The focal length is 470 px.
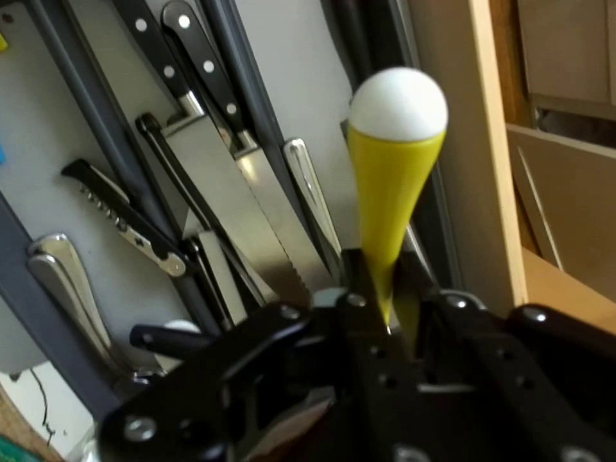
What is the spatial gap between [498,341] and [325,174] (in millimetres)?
306

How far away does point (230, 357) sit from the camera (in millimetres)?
102

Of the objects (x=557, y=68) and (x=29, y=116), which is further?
(x=557, y=68)

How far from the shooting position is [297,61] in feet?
1.19

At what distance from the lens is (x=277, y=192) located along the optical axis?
15.11 inches

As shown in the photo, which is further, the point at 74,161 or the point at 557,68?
the point at 557,68

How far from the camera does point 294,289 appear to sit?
41.8 centimetres

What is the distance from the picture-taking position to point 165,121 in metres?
0.36

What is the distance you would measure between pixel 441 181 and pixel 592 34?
0.69 meters

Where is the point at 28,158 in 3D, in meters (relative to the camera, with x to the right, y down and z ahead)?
(-0.209, -0.054, 0.345)

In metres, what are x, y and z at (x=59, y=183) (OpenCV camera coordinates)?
(-0.191, -0.036, 0.356)

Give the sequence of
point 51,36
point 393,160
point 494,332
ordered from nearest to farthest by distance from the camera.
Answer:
point 494,332, point 393,160, point 51,36

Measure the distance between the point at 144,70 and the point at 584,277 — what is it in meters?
0.99

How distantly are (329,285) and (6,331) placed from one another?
279 mm

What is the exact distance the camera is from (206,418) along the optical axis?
0.09 metres

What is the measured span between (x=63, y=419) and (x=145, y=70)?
337mm

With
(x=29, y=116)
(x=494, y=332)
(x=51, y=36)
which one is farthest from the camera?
(x=29, y=116)

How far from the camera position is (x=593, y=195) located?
0.89m

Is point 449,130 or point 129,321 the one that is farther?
point 129,321

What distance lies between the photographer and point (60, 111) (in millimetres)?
339

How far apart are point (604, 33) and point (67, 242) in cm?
91.8

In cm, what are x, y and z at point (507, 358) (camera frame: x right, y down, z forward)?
(4.1, 2.6, 9.7)

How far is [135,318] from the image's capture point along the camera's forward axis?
1.348 ft
